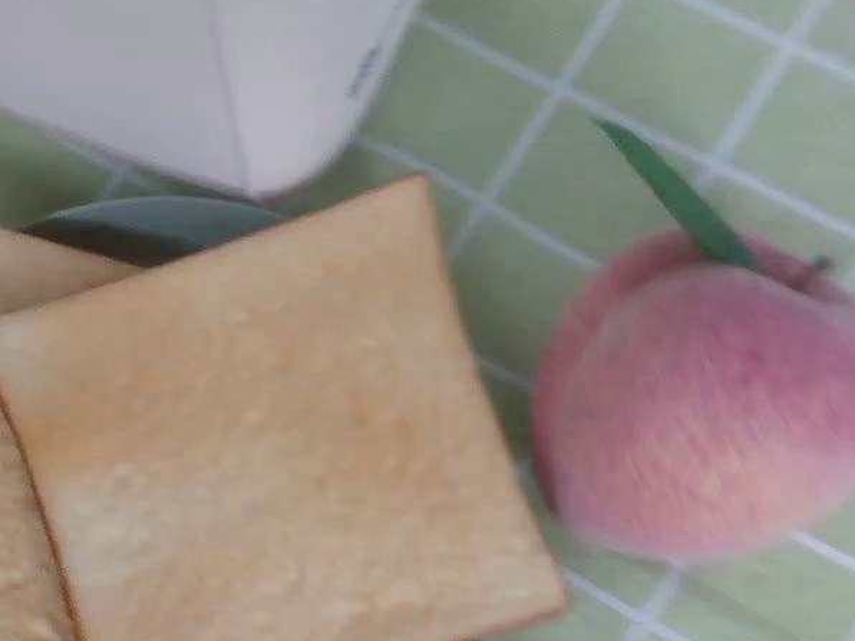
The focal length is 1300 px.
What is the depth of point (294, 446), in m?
0.309
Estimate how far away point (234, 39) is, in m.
0.259
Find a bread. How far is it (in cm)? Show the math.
Position in the image: (291, 522)
Edges: (55, 542), (486, 399)
Size in the image = √((486 - 55)² + (542 - 399)²) = 454 px
Actual size ≈ 10.8 cm
Depth = focal length × actual size / size in the image = 1300 × 10.8 / 454 = 30.9 cm
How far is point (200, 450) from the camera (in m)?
0.309
